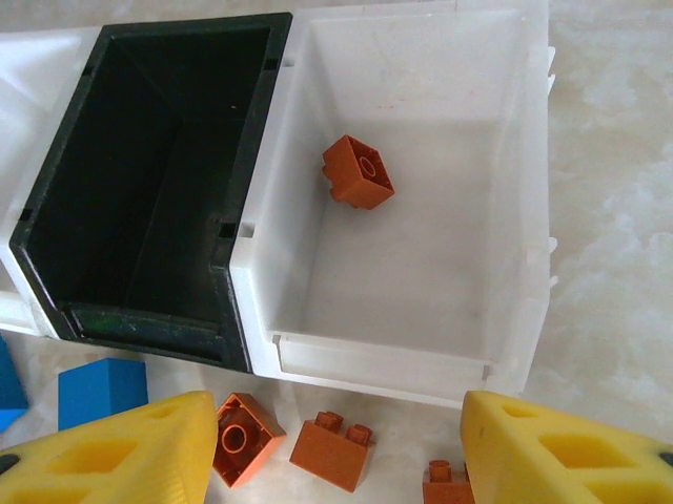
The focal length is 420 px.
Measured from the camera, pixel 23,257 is 20.2 centimeters away.
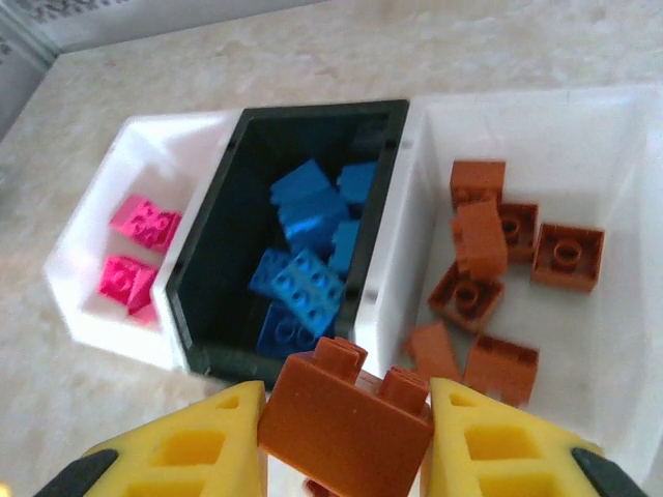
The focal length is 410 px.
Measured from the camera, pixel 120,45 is 58.7 centimeters away.
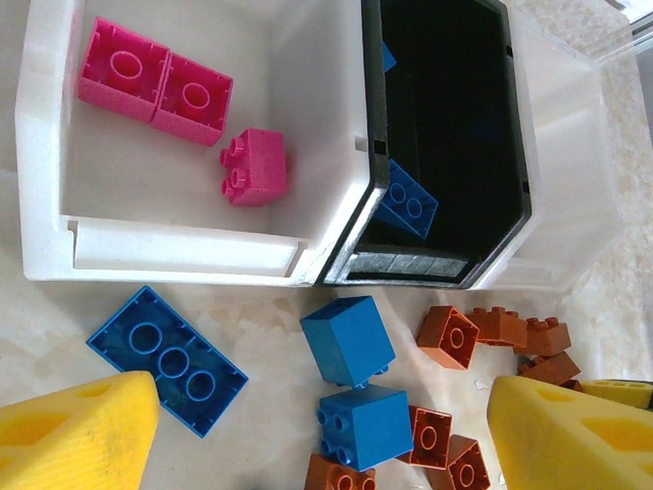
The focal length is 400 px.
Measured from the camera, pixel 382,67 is 18.5 centimeters away.
